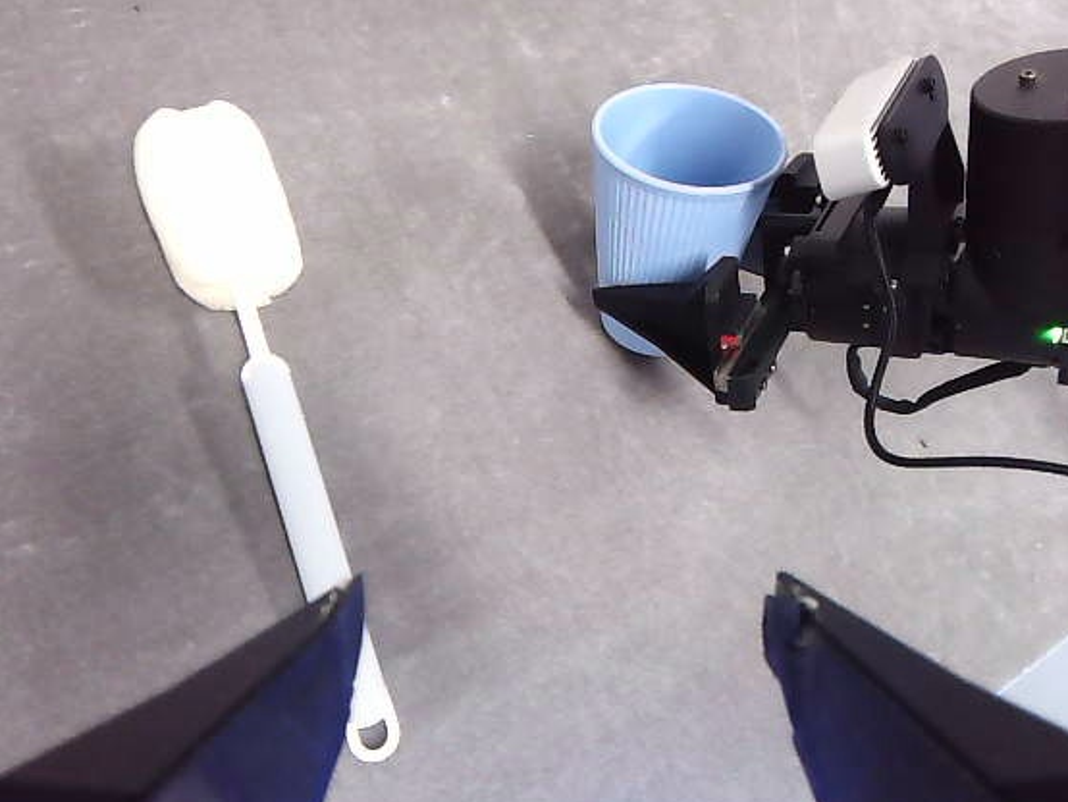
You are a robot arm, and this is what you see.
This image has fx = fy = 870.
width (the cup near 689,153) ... 7.5 cm.
